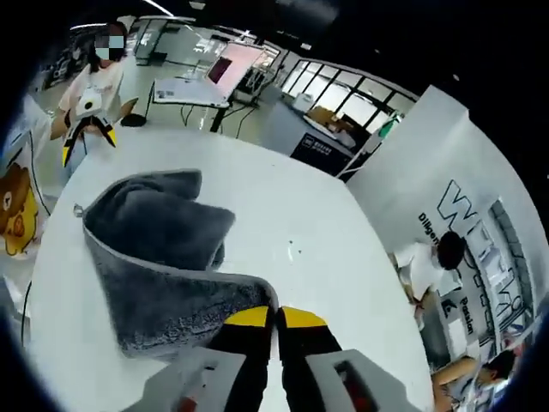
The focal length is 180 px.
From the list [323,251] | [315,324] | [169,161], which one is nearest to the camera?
[315,324]

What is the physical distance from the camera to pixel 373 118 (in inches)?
123.20

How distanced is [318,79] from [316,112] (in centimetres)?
338.8

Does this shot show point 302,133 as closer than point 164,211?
No

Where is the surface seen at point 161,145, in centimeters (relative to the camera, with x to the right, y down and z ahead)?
(-34.7, -22.9, 43.3)

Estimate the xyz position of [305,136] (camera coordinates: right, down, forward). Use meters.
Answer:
(0.377, -1.082, 2.103)

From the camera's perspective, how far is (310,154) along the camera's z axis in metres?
2.342

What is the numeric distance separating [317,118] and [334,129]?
317 millimetres

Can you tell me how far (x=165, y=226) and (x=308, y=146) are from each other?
2.301 metres

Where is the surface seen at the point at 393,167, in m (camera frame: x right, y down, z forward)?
(1.768, -0.803, 2.231)

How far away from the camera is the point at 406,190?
213.9 cm

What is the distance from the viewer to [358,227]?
0.767 m

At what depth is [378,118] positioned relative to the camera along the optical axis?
118.62 inches

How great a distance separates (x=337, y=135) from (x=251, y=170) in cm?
235.7

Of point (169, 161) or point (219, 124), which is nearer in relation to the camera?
point (169, 161)

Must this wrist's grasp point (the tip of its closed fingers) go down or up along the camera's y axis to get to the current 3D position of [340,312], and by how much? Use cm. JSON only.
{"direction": "down", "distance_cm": 17.7}

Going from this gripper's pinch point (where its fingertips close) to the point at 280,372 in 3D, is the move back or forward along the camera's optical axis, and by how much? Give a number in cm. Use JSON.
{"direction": "forward", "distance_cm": 10.8}

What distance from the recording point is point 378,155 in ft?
7.764

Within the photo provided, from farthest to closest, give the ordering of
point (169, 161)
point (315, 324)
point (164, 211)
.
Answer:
point (169, 161) → point (164, 211) → point (315, 324)

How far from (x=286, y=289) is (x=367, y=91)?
4887 millimetres

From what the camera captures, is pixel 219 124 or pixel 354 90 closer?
pixel 219 124

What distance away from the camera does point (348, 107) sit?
3.654 meters

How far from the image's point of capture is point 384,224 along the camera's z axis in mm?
2449

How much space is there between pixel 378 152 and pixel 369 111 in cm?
178.1

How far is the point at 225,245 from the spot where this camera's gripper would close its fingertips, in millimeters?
255

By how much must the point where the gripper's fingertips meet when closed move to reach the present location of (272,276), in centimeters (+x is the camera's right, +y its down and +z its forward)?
(-1.9, 6.2, 23.9)

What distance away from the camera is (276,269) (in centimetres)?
38.5
